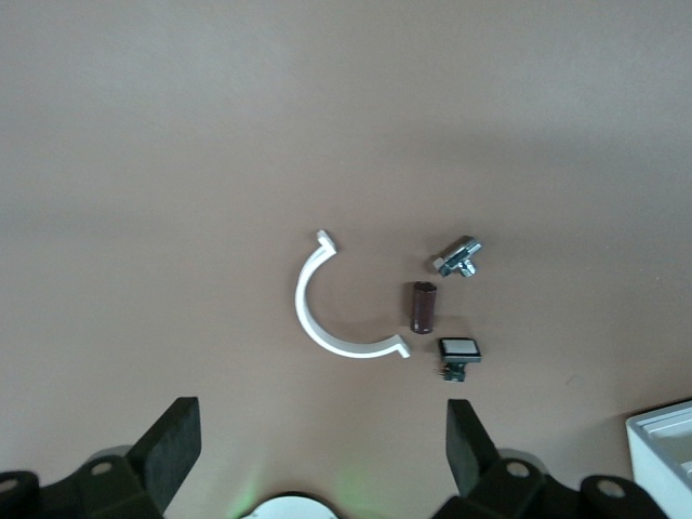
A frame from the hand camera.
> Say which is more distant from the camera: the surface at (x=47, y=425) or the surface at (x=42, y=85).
the surface at (x=47, y=425)
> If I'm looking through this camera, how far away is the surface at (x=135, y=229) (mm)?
504 mm
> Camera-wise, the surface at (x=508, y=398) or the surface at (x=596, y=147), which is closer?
the surface at (x=596, y=147)
